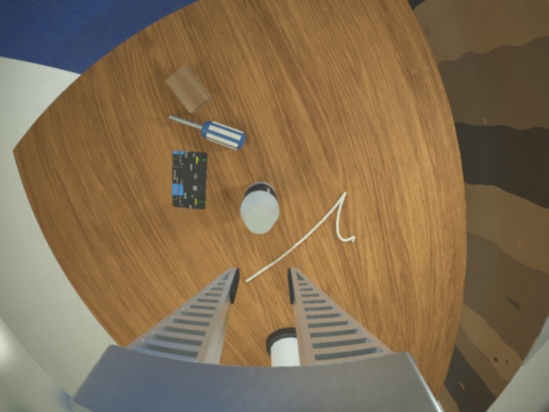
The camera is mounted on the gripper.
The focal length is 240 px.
The horizontal offset in the image from the tool tip to the bottle is 0.008 m left.
For the fingers to line up with the screwdriver, the hand should shift 0.069 m left.
Lining up the fingers on the block means moving them 0.107 m left and 0.164 m up.
Along the camera's viewing axis, the block is 0.279 m out.
